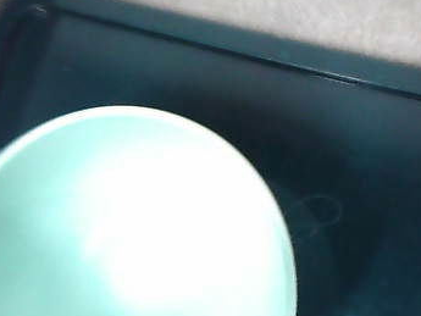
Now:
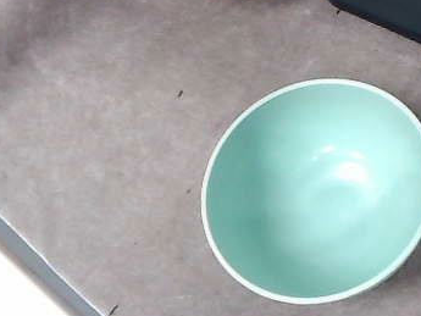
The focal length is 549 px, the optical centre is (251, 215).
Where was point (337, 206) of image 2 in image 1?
out of view
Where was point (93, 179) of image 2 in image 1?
out of view
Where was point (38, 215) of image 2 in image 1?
out of view
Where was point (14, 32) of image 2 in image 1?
out of view
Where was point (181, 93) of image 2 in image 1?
out of view
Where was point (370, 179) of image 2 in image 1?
out of view
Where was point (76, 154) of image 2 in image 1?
out of view
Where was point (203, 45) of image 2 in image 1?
out of view
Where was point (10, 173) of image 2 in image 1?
out of view
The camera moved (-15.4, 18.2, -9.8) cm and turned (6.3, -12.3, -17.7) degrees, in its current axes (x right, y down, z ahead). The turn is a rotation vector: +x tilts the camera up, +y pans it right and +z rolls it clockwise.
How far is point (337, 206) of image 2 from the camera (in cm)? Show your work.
Match in image 1: out of view, so can't triangulate
Estimated depth: about 32.3 cm
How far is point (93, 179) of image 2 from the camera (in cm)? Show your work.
Match in image 1: out of view, so can't triangulate
Estimated depth: about 39.6 cm
